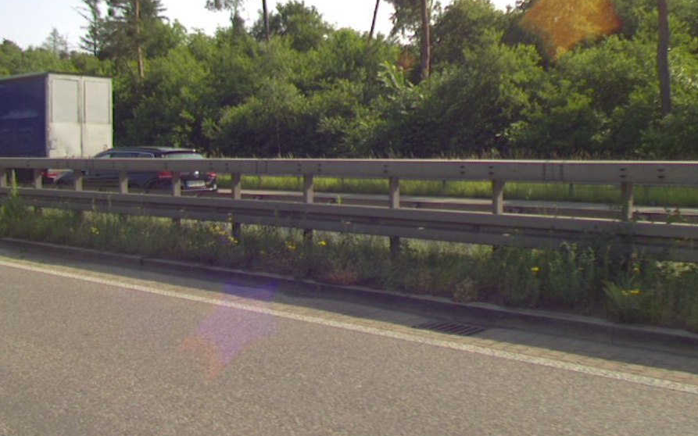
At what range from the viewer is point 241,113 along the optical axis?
45090 millimetres

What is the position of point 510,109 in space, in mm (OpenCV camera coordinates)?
(7475, -4965, 36428)

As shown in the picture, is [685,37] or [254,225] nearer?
[254,225]

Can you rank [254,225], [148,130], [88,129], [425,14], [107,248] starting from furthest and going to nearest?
[425,14], [148,130], [88,129], [107,248], [254,225]

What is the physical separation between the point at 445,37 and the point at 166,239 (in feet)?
132

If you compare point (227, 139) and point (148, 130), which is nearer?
point (148, 130)

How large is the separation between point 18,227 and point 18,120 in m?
15.6

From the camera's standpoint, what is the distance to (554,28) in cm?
4564

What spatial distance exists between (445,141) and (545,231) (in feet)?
96.8

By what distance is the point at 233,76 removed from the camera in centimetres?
5355

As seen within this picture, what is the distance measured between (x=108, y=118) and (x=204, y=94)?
28.4 m

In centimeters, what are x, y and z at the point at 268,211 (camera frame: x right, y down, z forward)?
(-101, -9, 978)

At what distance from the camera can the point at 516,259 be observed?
8.24 metres

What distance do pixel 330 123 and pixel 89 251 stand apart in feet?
106

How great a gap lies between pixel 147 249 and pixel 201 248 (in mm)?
834

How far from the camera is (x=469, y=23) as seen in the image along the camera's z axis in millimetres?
47824

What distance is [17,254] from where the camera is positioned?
11.7 m

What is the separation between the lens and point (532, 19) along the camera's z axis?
147 feet

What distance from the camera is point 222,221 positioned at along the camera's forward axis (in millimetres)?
10244

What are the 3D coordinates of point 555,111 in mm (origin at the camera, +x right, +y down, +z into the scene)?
(10090, -5121, 38484)

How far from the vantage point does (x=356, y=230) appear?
29.2 feet

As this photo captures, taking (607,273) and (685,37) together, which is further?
(685,37)

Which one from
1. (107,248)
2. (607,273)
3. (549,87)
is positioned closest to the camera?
(607,273)
